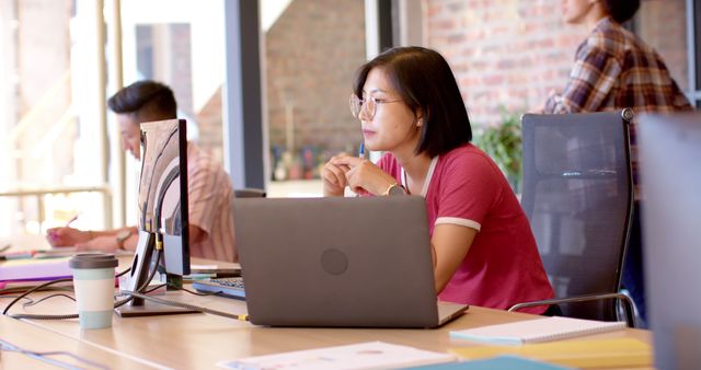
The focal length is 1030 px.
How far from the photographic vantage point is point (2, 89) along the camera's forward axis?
5.43m

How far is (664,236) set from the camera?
101 cm

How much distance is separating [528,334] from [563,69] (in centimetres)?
378

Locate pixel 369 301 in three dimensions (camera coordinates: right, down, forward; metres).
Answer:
(0.03, 0.20, 1.74)

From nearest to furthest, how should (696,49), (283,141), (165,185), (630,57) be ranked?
(165,185) < (630,57) < (696,49) < (283,141)

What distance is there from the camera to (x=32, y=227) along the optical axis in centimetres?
566

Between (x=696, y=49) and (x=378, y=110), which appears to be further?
(x=696, y=49)

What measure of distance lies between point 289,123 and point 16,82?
1.99 meters

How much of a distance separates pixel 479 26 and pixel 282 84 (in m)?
1.73

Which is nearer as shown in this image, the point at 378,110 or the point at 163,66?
the point at 378,110

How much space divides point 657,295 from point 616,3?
2.63 meters

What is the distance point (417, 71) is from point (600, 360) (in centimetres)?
119

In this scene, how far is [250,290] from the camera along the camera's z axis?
1.81m

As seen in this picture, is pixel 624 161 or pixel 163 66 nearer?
pixel 624 161

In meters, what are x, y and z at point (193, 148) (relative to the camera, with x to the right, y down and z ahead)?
(-0.54, -0.13, 3.56)

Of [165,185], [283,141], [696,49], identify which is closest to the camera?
[165,185]

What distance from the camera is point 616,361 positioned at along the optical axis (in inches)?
55.9

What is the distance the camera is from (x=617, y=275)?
8.41 ft

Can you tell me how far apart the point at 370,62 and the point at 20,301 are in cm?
100

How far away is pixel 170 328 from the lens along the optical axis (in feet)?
6.15

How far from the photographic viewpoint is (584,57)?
135 inches

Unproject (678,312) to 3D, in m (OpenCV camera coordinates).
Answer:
(0.32, 0.13, 1.01)

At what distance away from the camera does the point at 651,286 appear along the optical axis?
1.04 metres
